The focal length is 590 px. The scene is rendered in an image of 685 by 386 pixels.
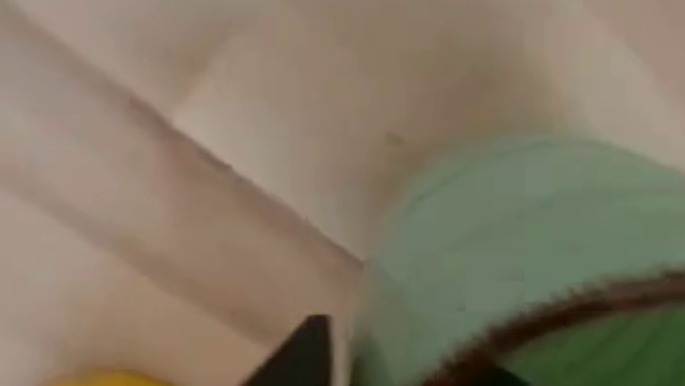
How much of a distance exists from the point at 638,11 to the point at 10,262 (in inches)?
7.98

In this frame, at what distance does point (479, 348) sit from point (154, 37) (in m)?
0.123

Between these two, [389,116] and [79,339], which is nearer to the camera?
[389,116]

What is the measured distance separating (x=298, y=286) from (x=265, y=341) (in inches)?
1.01

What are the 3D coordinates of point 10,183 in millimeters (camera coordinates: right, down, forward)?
(-101, -3, 175)

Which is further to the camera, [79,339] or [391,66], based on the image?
[79,339]

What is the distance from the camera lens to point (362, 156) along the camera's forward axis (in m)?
0.181

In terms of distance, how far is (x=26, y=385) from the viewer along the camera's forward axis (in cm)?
20.6

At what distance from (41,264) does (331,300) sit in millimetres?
96

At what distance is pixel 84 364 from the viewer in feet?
0.668

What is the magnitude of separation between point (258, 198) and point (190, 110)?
0.110ft

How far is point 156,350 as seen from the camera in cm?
20.3

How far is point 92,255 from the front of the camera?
0.187m

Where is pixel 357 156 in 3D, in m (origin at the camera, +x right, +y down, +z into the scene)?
(0.004, -0.011, 0.180)

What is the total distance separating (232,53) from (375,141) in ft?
0.158

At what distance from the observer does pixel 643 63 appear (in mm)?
176

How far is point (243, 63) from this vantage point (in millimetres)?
166

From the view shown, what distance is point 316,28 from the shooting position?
0.164 m

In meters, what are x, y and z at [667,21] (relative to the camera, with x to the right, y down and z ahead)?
(0.090, -0.048, 0.172)

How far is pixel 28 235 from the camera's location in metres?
0.182
